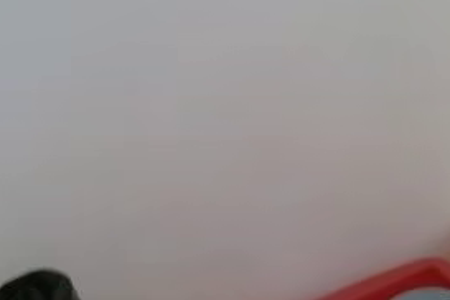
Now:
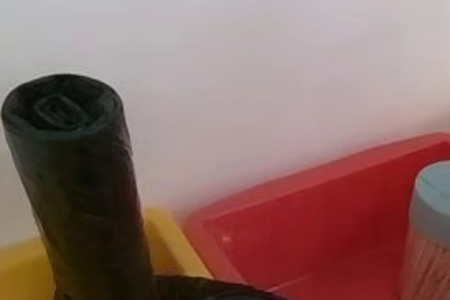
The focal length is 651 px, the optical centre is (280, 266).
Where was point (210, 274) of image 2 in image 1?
out of view
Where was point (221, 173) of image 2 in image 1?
out of view
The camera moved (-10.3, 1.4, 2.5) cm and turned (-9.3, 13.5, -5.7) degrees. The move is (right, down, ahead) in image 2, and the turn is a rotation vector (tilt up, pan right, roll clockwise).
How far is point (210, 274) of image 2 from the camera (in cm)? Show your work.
Match in image 1: out of view, so can't triangulate
Depth: about 31.8 cm
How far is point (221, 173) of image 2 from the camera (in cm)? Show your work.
Match in image 1: out of view, so can't triangulate
Depth: about 35.5 cm
